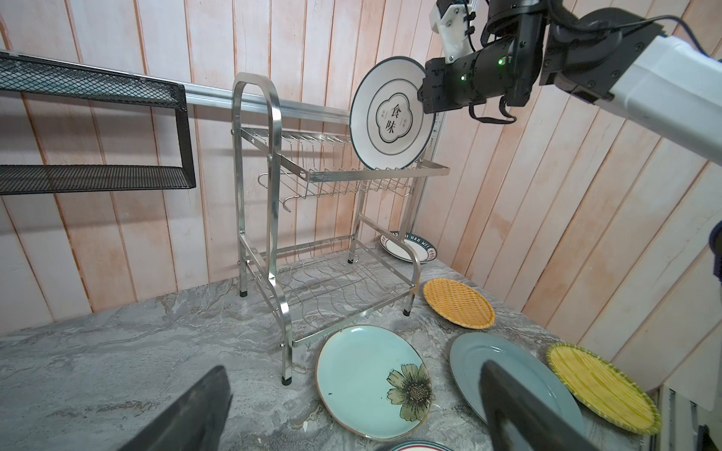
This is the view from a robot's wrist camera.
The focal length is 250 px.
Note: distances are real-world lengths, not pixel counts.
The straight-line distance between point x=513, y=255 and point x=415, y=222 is 348 mm.
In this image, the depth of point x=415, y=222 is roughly 987 mm.
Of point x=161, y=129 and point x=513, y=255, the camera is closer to point x=161, y=129.
